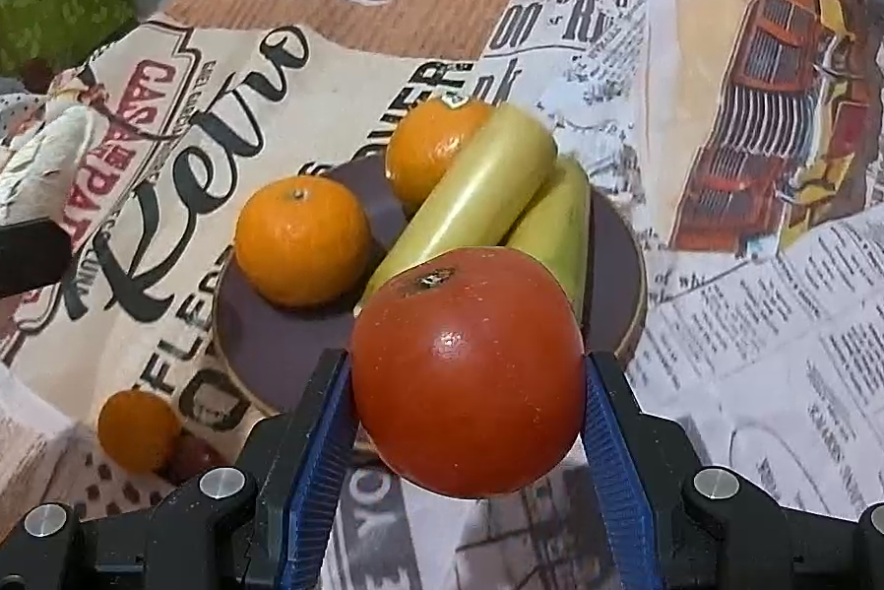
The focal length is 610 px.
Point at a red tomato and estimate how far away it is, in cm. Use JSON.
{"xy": [467, 352], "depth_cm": 9.9}
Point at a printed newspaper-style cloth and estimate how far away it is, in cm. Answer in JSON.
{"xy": [844, 334], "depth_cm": 21.9}
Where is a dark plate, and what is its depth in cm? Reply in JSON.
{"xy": [270, 348], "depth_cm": 25.3}
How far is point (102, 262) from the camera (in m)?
0.323
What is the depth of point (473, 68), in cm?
41.8
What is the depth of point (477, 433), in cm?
9.7
